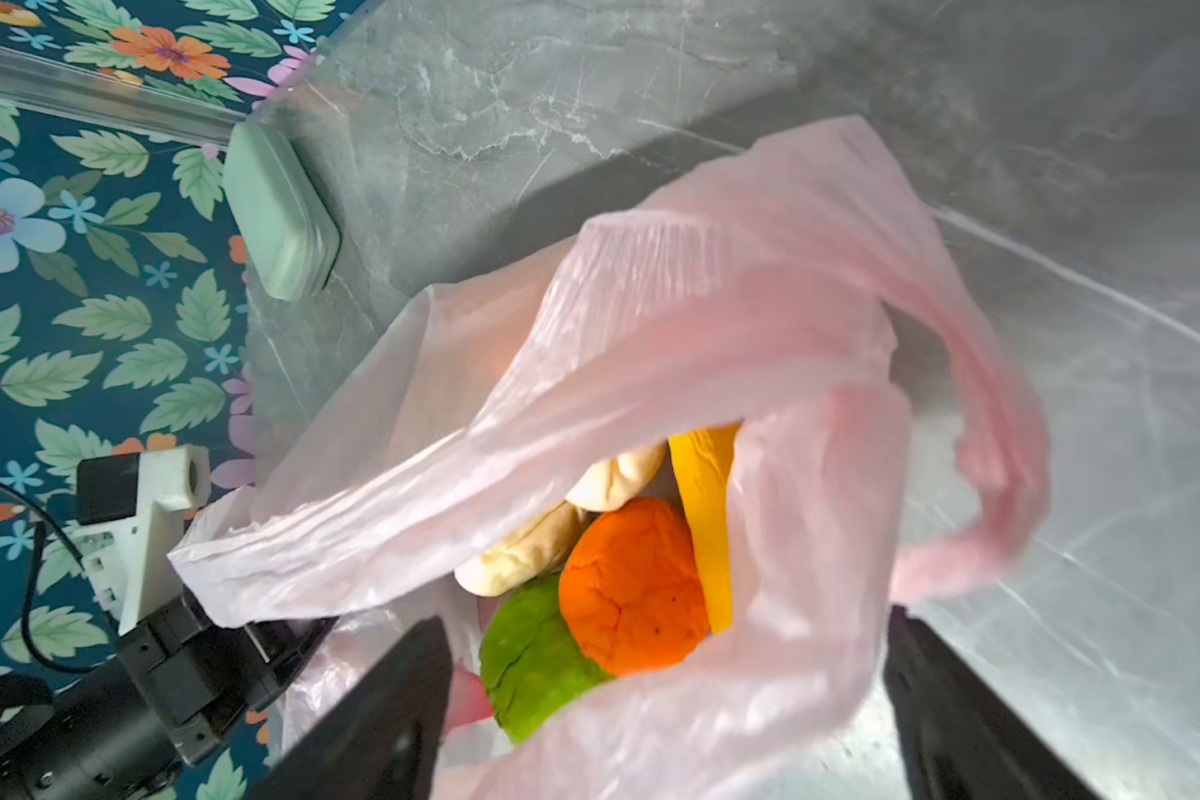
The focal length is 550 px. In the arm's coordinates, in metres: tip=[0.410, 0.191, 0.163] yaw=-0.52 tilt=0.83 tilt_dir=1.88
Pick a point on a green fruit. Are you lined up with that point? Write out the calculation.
Green fruit: pixel (536, 671)
Where the gripper would land if lowered vertically: (903, 490)
Error right in the image ≈ -0.140 m
Error up in the image ≈ -0.081 m
Image right, in the arm's axes = (cos(yaw), sin(yaw)) = (cos(-0.52), sin(-0.52)) = (0.868, -0.497)
Image up, in the arm's axes = (-sin(yaw), cos(yaw)) = (0.497, 0.868)
Move = error right × image right + error up × image up = -0.140 × (0.868, -0.497) + (-0.081) × (0.497, 0.868) = (-0.162, -0.001) m
New position = tip + move = (0.410, 0.191) + (-0.162, -0.001) = (0.248, 0.190) m
Length of the move = √((-0.162)² + (-0.001)²) = 0.162 m
Lined up (within 0.02 m)? 0.162 ≥ 0.02, so no
